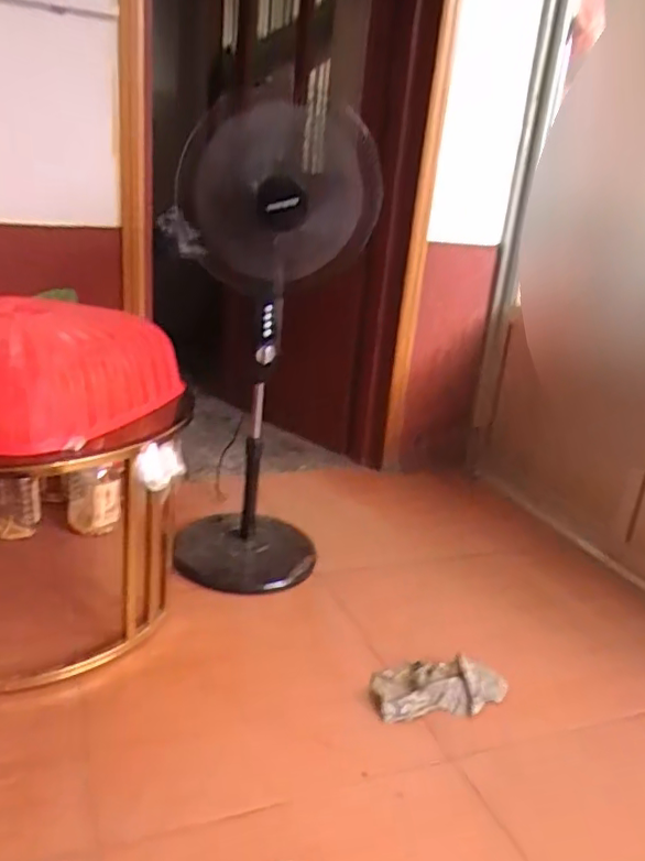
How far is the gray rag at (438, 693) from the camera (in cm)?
125.7
